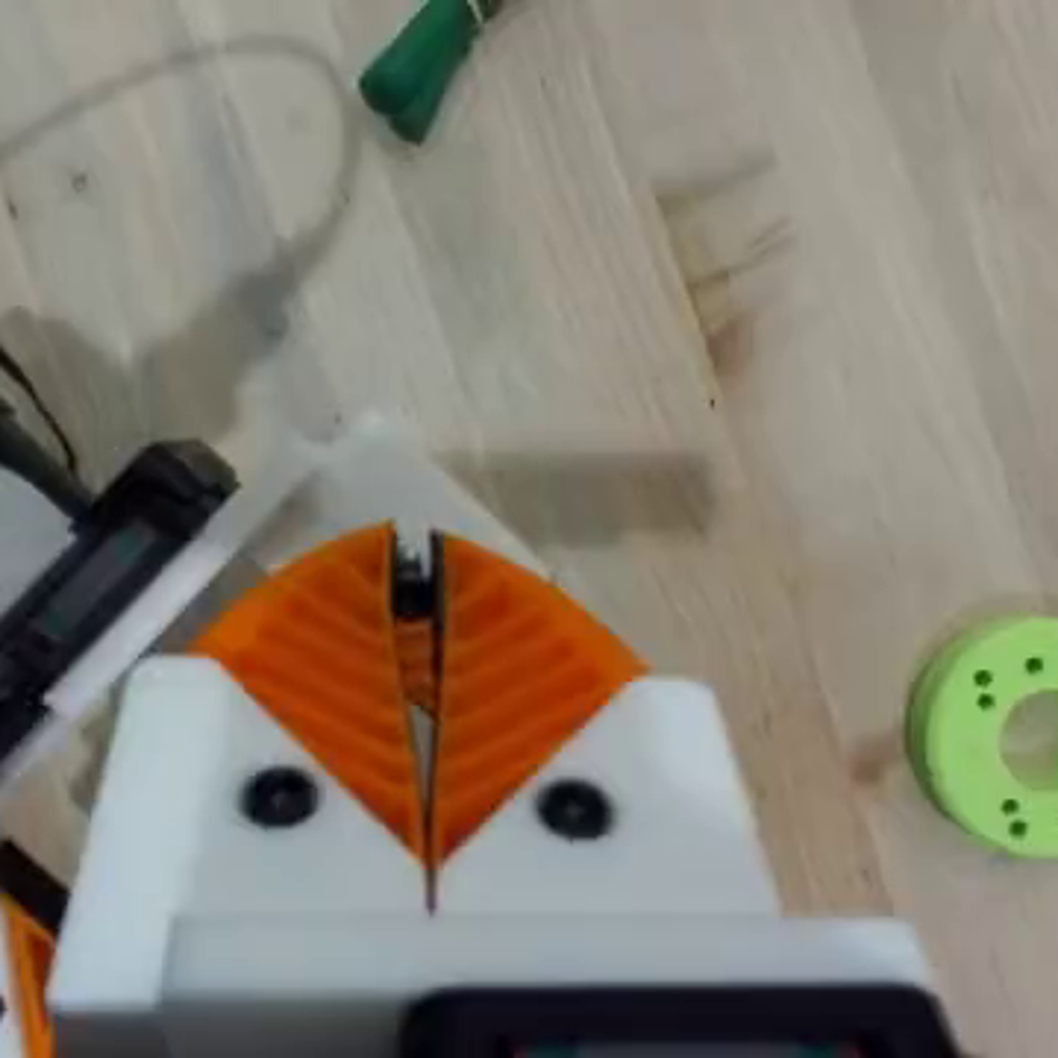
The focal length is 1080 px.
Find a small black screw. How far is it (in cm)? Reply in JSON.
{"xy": [577, 809], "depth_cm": 13.6}
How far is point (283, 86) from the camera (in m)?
0.400
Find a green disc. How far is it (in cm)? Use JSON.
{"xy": [1047, 806], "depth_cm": 39.2}
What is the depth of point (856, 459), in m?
0.408
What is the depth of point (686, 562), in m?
0.408
